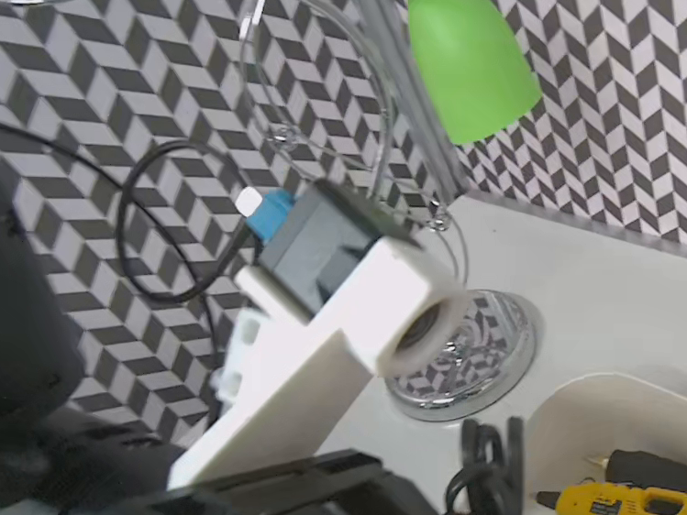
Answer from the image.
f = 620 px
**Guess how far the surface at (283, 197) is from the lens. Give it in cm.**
Approximately 20.2 cm.

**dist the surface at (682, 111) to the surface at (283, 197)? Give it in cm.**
Around 40.9 cm, point to point.

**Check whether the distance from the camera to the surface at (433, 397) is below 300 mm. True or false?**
false

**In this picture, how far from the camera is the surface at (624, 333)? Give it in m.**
Around 0.496 m.

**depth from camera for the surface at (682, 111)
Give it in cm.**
I'd estimate 47.3 cm.

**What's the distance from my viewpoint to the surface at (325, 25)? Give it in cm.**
Approximately 69.6 cm.

